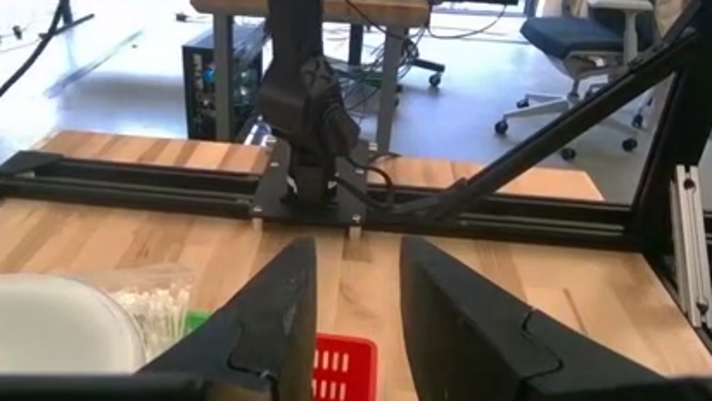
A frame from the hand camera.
Input: What's the distance to pixel (363, 78) from the camera position? [m] Leave out the unit.
Output: 3.01
Input: I'm trying to figure out if pixel (434, 284) or pixel (206, 353) is closer to the camera. Which?
Output: pixel (206, 353)
Input: Which is nearer in depth, pixel (631, 120) or pixel (481, 26)?
Output: pixel (631, 120)
Input: What distance is pixel (308, 365) from the camera at? [m] Leave out the unit.
Output: 0.08
